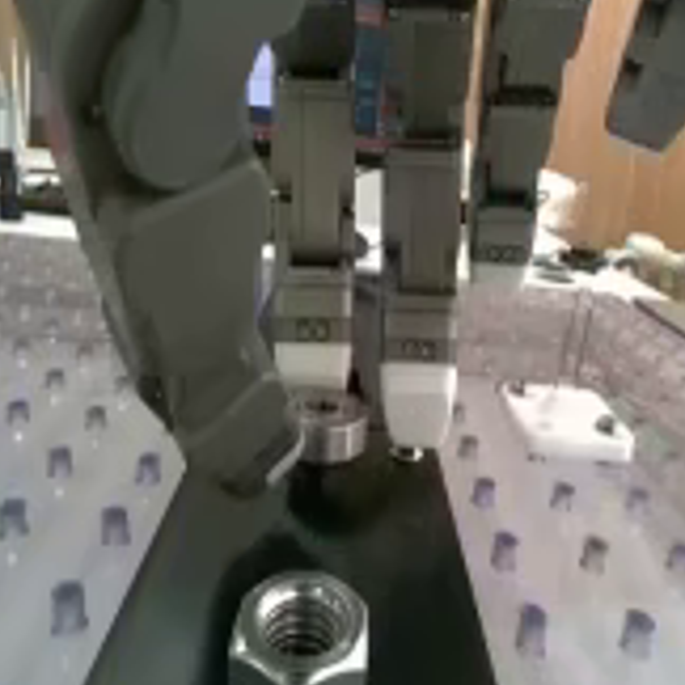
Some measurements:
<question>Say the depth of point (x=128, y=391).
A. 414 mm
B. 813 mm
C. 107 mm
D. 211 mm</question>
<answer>D</answer>
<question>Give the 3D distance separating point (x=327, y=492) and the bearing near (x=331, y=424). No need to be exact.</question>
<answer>16 mm.</answer>
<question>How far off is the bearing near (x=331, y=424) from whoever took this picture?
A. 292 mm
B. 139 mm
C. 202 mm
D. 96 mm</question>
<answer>B</answer>
